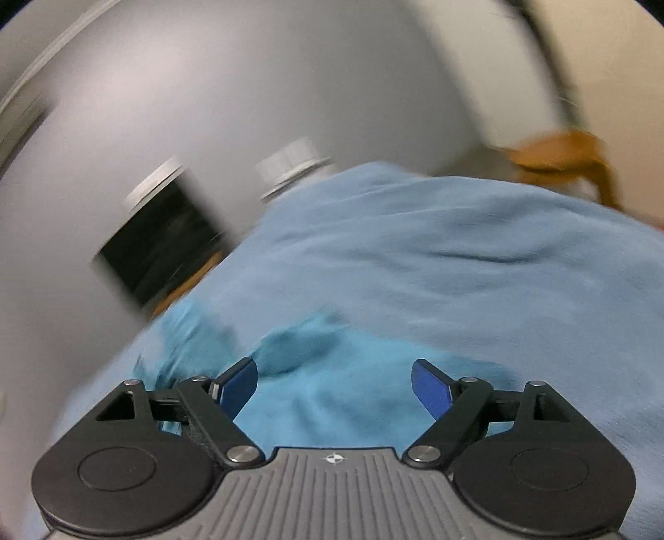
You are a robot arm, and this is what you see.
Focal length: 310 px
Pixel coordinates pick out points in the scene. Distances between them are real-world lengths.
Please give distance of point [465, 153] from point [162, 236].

roughly 238 cm

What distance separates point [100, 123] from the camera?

roughly 148 cm

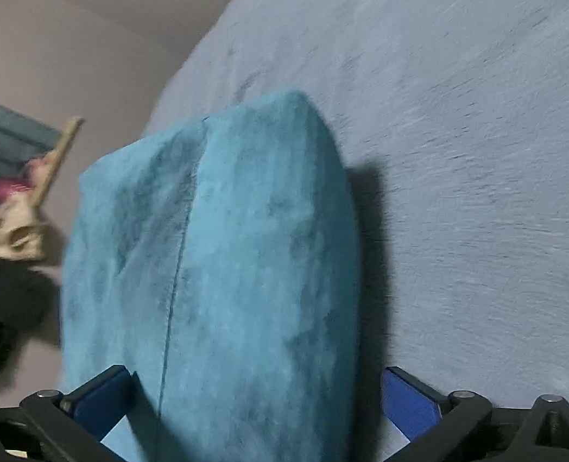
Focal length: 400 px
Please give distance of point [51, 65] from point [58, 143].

roughly 53 cm

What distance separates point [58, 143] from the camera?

roughly 199 cm

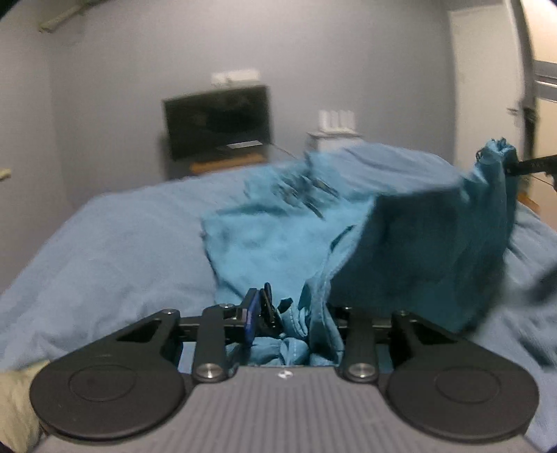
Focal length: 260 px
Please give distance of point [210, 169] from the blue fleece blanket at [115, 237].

roughly 134 cm

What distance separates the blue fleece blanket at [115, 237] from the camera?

roughly 65 cm

